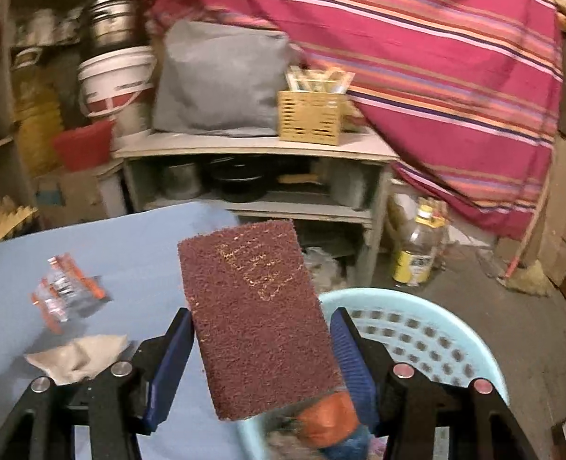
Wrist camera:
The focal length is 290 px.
(1) How far from the camera would you say the light blue basket at (423, 319) is?
[A] 17.6 cm [B] 10.7 cm [C] 29.0 cm [D] 6.5 cm
Solution: C
(2) The point at (98, 206) closer than the point at (216, 8)?
[A] No [B] Yes
Solution: B
(3) The bottle at (416, 249) and the point at (417, 330): which is further from the camera?
[A] the point at (417, 330) [B] the bottle at (416, 249)
Solution: B
